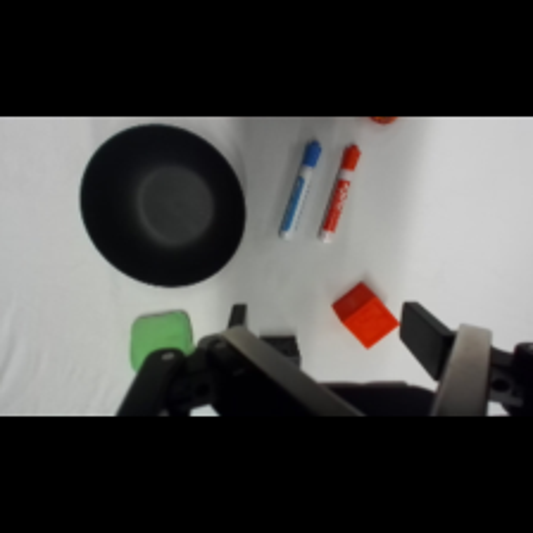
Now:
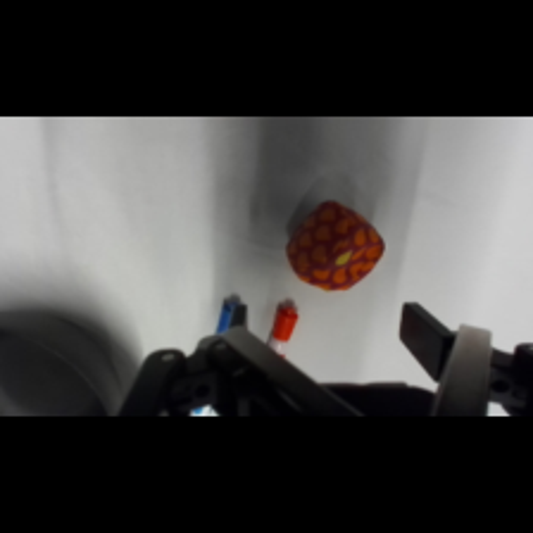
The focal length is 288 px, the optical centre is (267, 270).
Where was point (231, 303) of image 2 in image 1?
[311, 142]
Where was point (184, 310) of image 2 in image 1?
[276, 150]
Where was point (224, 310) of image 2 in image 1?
[306, 147]
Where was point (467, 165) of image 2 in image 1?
out of view
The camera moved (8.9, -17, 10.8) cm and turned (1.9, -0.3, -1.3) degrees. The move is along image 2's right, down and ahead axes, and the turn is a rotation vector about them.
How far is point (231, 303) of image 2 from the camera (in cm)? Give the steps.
Match in image 1: (311, 142)
Lens distortion: small
Corrected for the turn = (311, 142) rotated by (-1.9, 0.3, 1.3) degrees = (315, 154)
Shift in y = 154 − 303 = -149 px
Pixels from centre = 154 − 270 = -116 px
Depth = (focal length × move down − pixels from centre × move ahead) / shift = (288 × (-17) − (-116) × 10.8) / (-149) = (-4896 − (-1252.8)) / (-149) = -3643.2 / (-149) = 24.5 cm
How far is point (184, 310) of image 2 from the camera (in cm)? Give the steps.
Match in image 1: (276, 150)
Lens distortion: small
Corrected for the turn = (276, 150) rotated by (-1.9, 0.3, 1.3) degrees = (280, 161)
Shift in y = 161 − 310 = -149 px
Pixels from centre = 161 − 270 = -109 px
Depth = (focal length × move down − pixels from centre × move ahead) / shift = (288 × (-17) − (-109) × 10.8) / (-149) = (-4896 − (-1177.2)) / (-149) = -3718.8 / (-149) = 25.0 cm
